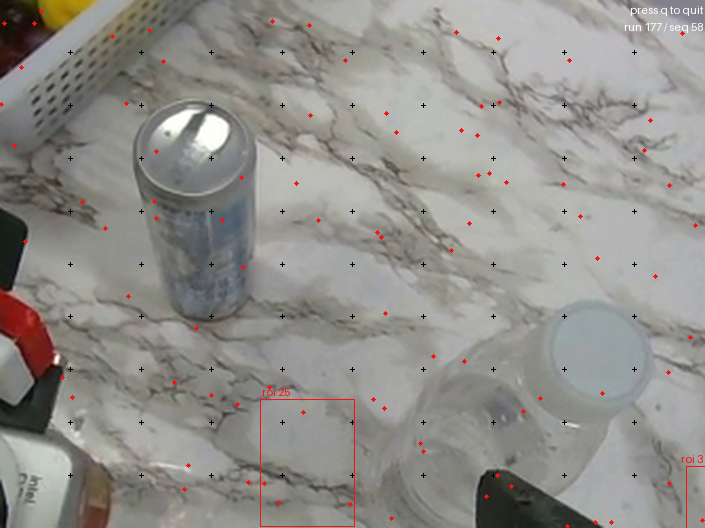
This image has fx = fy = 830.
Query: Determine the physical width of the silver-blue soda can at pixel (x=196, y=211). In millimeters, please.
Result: 50mm
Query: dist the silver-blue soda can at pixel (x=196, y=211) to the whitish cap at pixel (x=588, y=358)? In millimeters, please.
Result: 181mm
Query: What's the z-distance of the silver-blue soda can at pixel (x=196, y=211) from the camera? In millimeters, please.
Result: 346mm
